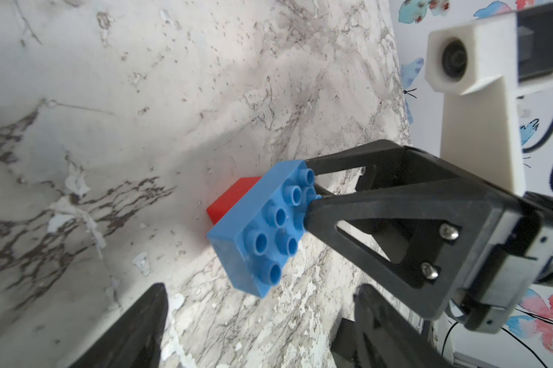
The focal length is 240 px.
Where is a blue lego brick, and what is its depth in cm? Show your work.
Position in the image: (263, 227)
Endpoints: (227, 274), (314, 184)
Size in the image = √((314 − 227)² + (274 − 184)²) = 125 px
Real size ≈ 6.1 cm
Distance = focal length × real size / size in the image = 240 × 6.1 / 125 = 11.7 cm
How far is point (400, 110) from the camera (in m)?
0.50
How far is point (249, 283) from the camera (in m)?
0.10
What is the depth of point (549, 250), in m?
0.09
